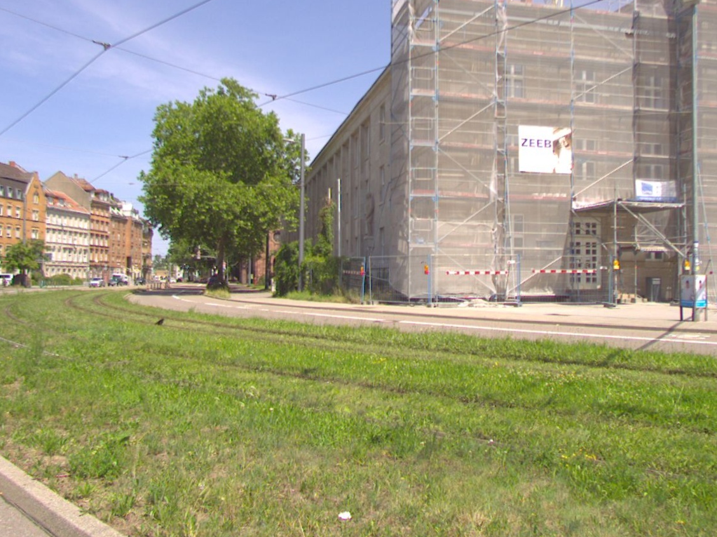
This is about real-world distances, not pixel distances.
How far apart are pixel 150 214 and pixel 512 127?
31.6 meters

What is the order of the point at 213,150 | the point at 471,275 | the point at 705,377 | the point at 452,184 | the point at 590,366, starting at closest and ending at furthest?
the point at 705,377
the point at 590,366
the point at 471,275
the point at 452,184
the point at 213,150

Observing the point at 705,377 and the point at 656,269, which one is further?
the point at 656,269

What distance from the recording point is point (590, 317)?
20.1 metres

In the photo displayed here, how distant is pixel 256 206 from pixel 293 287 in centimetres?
1449

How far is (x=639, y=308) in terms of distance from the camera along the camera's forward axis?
79.9 feet

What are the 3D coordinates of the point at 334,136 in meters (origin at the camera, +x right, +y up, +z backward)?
(-1.94, 10.04, -49.64)

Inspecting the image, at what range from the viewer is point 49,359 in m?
9.89

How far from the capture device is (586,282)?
28.9 m

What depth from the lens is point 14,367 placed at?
9.55 meters

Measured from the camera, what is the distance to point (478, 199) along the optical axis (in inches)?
1029

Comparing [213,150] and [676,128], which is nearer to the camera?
[676,128]

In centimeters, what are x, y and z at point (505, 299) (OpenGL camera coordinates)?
(640, -131, -2766)

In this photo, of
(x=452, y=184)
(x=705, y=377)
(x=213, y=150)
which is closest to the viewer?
(x=705, y=377)

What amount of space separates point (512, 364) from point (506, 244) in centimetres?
1701

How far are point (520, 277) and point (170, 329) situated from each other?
16.9 m

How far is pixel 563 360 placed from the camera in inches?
418

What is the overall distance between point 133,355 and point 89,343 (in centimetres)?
275

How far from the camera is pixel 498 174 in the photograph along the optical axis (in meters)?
26.1

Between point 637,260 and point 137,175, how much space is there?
117ft

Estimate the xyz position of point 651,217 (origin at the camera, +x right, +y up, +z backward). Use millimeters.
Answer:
(13684, 2339, -29463)

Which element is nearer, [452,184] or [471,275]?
[471,275]

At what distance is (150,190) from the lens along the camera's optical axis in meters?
48.2
